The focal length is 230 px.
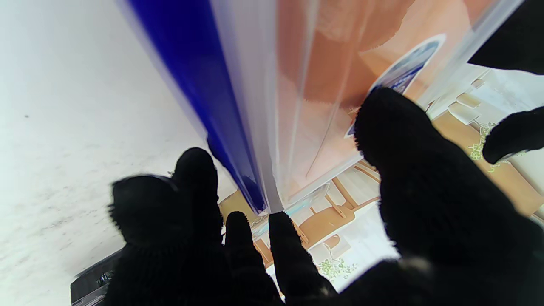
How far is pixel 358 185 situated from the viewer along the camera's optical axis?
650mm

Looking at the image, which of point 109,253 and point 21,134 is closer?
point 21,134

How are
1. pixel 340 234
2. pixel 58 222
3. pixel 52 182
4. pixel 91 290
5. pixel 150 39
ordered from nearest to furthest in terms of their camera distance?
pixel 150 39, pixel 52 182, pixel 58 222, pixel 91 290, pixel 340 234

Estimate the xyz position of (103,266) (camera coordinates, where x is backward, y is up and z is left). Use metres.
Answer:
(-0.250, -0.119, 0.174)

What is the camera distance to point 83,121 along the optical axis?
0.114 metres

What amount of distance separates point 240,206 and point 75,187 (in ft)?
0.611

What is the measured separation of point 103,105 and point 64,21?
0.133 feet

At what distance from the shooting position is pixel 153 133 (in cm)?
14.8

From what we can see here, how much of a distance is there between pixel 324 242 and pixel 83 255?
0.473 metres

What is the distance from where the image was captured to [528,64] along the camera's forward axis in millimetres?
132

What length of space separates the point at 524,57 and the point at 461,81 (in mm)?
691

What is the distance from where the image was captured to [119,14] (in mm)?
88

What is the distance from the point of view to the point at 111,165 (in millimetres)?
149

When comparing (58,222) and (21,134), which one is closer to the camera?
(21,134)

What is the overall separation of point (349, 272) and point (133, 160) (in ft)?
1.718

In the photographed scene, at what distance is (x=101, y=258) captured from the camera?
24.8cm

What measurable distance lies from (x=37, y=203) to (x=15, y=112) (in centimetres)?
7.3

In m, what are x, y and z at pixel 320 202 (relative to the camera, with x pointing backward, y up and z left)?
(-0.613, -0.120, -0.149)

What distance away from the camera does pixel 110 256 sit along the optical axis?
0.257 meters

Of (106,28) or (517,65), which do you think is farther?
(517,65)

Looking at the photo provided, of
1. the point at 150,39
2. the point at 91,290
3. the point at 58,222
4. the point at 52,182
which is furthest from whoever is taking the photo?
the point at 91,290

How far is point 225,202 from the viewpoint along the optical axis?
31.0 centimetres

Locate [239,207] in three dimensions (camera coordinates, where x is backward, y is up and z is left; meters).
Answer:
(-0.302, -0.066, 0.031)
